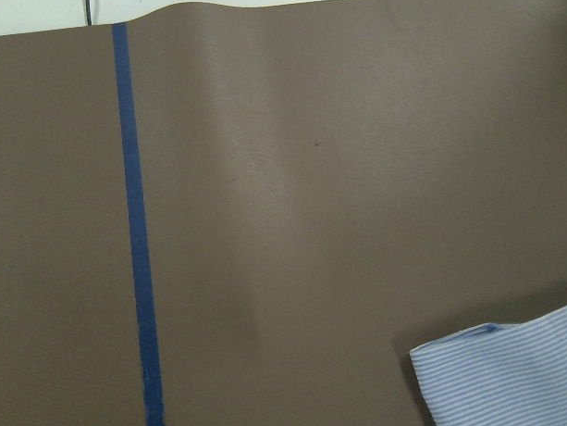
### distance from camera to point (391, 86)?
A) 20.6in
B) 7.0in
C) 12.0in
D) 35.4in
C)

### Distance, point (265, 169) to point (504, 280)?
A) 9.3in
B) 6.5in
C) 3.1in
D) 4.5in
B)

### I want to know how far point (265, 169) is from the camera.
A) 5.3in
B) 11.0in
B)

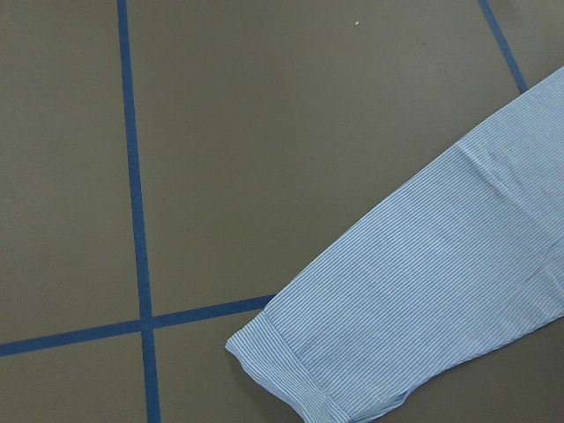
### distance from camera to point (392, 199)?
A) 7.5in
B) 15.0in
B)

### Distance, point (525, 355) to point (77, 218)?
A) 29.5in
B) 8.5in
C) 15.9in
C)

### I want to know how far point (174, 402) is from the camera.
A) 12.7in
B) 6.5in
A)

